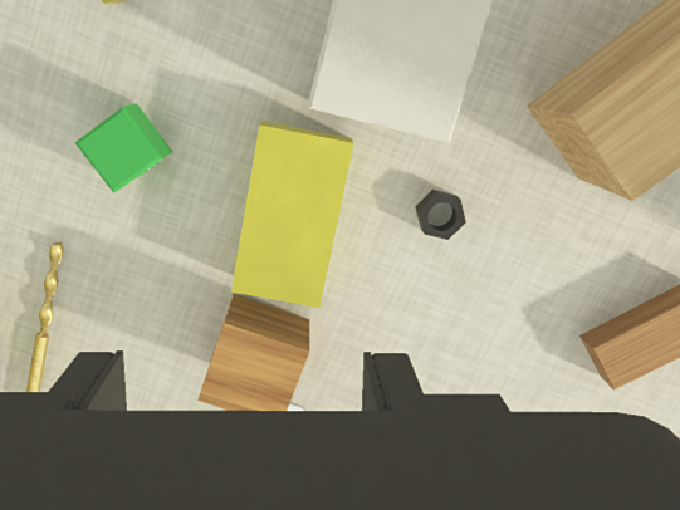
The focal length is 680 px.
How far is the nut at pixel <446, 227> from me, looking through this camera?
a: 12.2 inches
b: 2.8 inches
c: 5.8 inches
a
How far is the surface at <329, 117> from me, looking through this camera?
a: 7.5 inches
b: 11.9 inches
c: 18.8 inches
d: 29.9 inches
b
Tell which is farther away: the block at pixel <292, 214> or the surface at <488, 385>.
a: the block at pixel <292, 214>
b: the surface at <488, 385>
b
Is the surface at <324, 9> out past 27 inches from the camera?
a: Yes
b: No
b
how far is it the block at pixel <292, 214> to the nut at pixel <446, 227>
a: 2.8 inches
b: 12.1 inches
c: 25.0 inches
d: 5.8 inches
a
